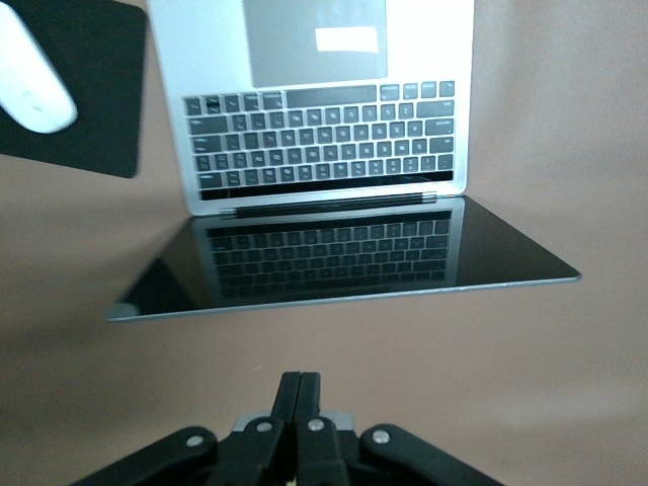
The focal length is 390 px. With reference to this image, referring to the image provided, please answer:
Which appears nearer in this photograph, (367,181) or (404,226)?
(404,226)

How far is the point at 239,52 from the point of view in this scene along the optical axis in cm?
37.3

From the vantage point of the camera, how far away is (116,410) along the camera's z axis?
1.646ft

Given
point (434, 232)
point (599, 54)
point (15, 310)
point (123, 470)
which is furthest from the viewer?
point (15, 310)

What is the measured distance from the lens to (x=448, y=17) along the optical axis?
37.6 cm

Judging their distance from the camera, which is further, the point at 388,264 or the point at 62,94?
the point at 62,94

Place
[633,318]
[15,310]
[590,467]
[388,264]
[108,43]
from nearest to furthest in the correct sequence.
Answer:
[388,264] < [108,43] < [15,310] < [633,318] < [590,467]

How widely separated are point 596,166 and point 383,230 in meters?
0.28

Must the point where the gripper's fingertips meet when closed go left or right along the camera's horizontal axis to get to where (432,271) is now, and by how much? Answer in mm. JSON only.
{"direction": "right", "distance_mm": 85}

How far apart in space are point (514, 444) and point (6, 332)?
0.68m

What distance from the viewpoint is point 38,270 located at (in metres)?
0.44

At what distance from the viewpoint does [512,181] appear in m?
0.44

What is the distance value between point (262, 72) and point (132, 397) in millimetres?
423

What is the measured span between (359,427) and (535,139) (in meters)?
0.42

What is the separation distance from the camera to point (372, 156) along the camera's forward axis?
41.3 centimetres

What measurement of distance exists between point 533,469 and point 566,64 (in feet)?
1.82

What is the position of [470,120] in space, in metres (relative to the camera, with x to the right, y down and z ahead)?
(0.151, -0.134, 0.413)

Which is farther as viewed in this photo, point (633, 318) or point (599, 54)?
point (633, 318)

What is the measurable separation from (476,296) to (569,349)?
0.526ft

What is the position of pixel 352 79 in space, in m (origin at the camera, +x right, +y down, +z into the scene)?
(0.025, -0.166, 0.387)

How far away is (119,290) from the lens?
45.0 cm

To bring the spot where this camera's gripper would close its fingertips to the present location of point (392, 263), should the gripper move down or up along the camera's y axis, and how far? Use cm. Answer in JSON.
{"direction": "up", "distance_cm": 5.0}

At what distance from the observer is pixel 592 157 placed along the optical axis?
1.423ft

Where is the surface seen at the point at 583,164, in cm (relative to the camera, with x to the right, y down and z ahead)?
(28.7, -9.3, 43.6)

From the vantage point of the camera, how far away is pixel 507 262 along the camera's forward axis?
10.88 inches

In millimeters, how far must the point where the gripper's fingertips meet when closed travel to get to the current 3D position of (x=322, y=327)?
319

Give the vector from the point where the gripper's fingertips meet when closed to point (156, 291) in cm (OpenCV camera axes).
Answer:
(-11.1, -3.1, 11.4)
